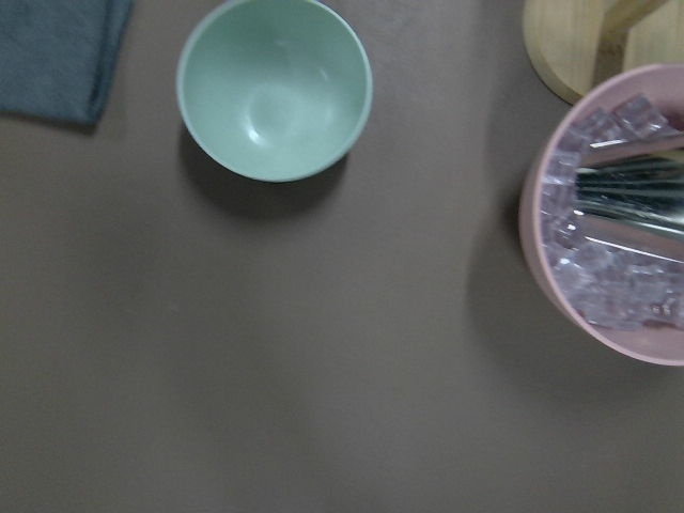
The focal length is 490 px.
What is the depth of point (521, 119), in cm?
40.9
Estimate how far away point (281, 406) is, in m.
0.40
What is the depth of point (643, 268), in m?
0.36
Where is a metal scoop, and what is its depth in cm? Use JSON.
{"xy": [632, 189], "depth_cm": 33.8}
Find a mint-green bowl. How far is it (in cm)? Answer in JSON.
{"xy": [274, 92], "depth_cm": 39.2}
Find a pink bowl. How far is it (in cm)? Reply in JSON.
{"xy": [531, 251], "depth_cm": 32.9}
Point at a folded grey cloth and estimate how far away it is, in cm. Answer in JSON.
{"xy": [53, 47], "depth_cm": 37.9}
